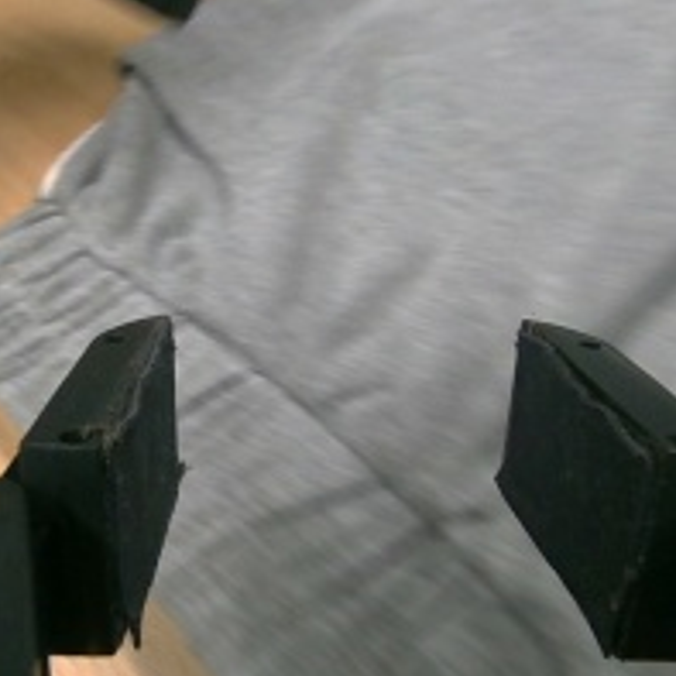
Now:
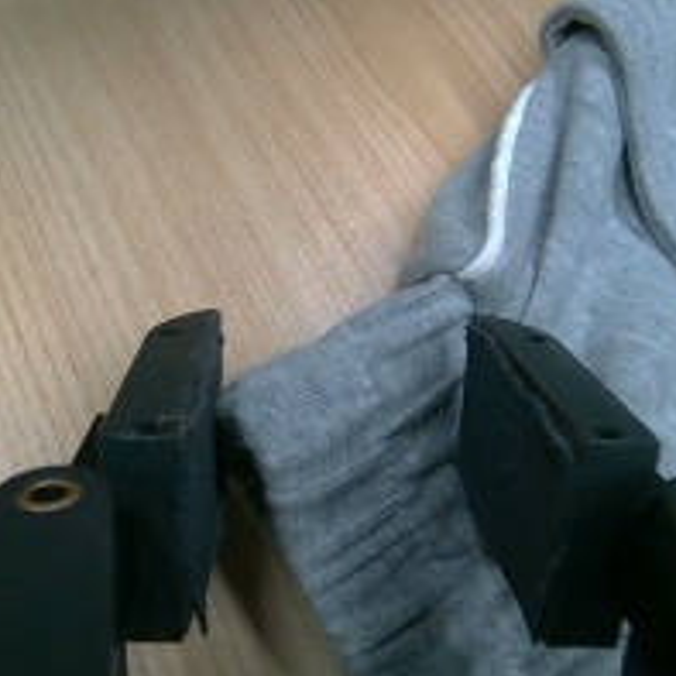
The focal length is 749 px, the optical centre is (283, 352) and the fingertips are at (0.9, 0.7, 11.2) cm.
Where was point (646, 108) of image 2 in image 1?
[176, 94]
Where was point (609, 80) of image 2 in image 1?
[141, 89]
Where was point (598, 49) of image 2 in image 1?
[136, 77]
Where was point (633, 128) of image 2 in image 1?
[169, 107]
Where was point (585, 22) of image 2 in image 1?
[127, 64]
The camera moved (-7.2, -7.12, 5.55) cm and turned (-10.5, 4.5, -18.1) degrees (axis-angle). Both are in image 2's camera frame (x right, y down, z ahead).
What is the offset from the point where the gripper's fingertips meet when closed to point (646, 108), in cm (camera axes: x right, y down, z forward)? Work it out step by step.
In image 1: (176, 94)
Lens distortion: small
Without the rotation = (176, 94) rotated by (10.5, -4.5, 18.1) degrees = (221, -107)
Disparity in x = 221 - 646 = -425 px
Pixels from centre = 221 - 283 = -62 px
Depth = (focal length * move right - pixels from centre * move ahead) / disparity = (749 * (-7.2) - (-62) * 5.55) / (-425) = (-5392.8 - (-344.1)) / (-425) = -5048.7 / (-425) = 11.9 cm
Right of the camera = (x - centre x) * depth / focal length = (646 - 283) * 11.9 / 749 = 5.8 cm
Down from the camera = (y - centre y) * depth / focal length = (108 - 352) * 11.9 / 749 = -3.9 cm
Offset = (right, down, depth) - fingertips = (5.8, -3.9, 11.9) - (0.9, 0.7, 11.2) = (4.9, -4.6, 0.7) cm
Between the fingers? no
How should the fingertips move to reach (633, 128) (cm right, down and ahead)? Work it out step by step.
In image 1: (169, 107)
Lens distortion: small
Without the rotation = (169, 107) rotated by (10.5, -4.5, 18.1) degrees = (210, -95)
Disparity in x = 210 - 633 = -423 px
Pixels from centre = 210 - 283 = -73 px
Depth = (focal length * move right - pixels from centre * move ahead) / disparity = (749 * (-7.2) - (-73) * 5.55) / (-423) = (-5392.8 - (-405.15)) / (-423) = -4987.65 / (-423) = 11.8 cm
Right of the camera = (x - centre x) * depth / focal length = (633 - 283) * 11.8 / 749 = 5.5 cm
Down from the camera = (y - centre y) * depth / focal length = (128 - 352) * 11.8 / 749 = -3.5 cm
Offset = (right, down, depth) - fingertips = (5.5, -3.5, 11.8) - (0.9, 0.7, 11.2) = (4.6, -4.2, 0.6) cm
Between the fingers? no
